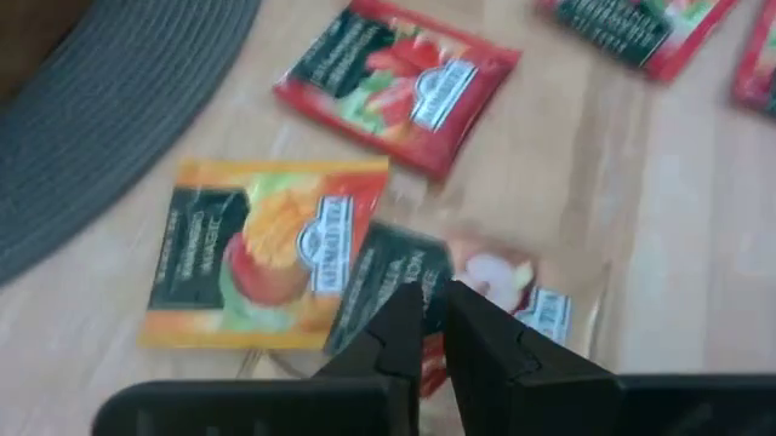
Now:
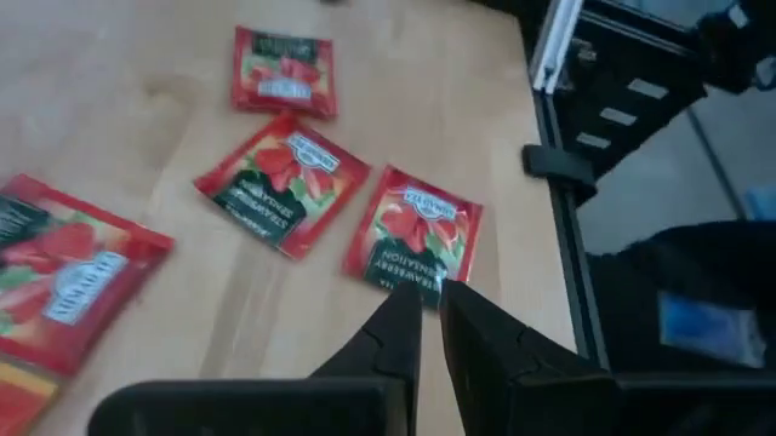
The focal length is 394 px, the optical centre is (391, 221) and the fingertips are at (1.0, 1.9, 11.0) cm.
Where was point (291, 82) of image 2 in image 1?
out of view
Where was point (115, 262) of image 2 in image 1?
[465, 71]
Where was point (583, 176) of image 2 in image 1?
out of view
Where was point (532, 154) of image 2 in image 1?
out of view
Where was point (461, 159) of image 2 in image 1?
out of view
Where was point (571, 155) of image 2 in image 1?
out of view
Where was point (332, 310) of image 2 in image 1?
[719, 150]
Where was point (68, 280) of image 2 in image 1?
[426, 85]
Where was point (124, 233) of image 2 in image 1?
[467, 45]
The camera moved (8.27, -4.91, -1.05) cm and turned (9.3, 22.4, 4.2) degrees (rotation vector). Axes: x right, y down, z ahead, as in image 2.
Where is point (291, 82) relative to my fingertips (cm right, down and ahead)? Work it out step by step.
Same point in image 1: out of view, so can't triangulate
Estimated depth ≈ 24.7 cm
Right of the camera = (x − centre x) × depth ÷ focal length = (291 − 391) × 24.7 ÷ 394 = -6.3 cm
Down from the camera = (y − centre y) × depth ÷ focal length = (82 − 221) × 24.7 ÷ 394 = -8.7 cm
From the fingertips = (right, down, depth) − fingertips = (-6.3, -8.7, 24.7) − (1.0, 1.9, 11.0) = (-7.3, -10.6, 13.7) cm
Between the fingers? no
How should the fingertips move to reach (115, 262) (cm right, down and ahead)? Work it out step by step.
Same point in image 1: (465, 71)
Lens distortion: small
With the camera's turn undone = (465, 71) rotated by (-9.3, -22.4, -4.2) degrees = (300, 141)
Parallax in x = 300 − 115 = 185 px
Pixels from centre = 300 − 391 = -91 px
Depth = (focal length × move right − pixels from centre × move ahead) ÷ parallax = (394 × 8.27 − (-91) × (-1.05)) ÷ 185 = (3258.38 − 95.55) ÷ 185 = 3162.83 ÷ 185 = 17.1 cm
Right of the camera = (x − centre x) × depth ÷ focal length = (115 − 391) × 17.1 ÷ 394 = -12.0 cm
Down from the camera = (y − centre y) × depth ÷ focal length = (262 − 221) × 17.1 ÷ 394 = 1.8 cm
From the fingertips = (right, down, depth) − fingertips = (-12.0, 1.8, 17.1) − (1.0, 1.9, 11.0) = (-13.0, -0.1, 6.1) cm
Between the fingers? no
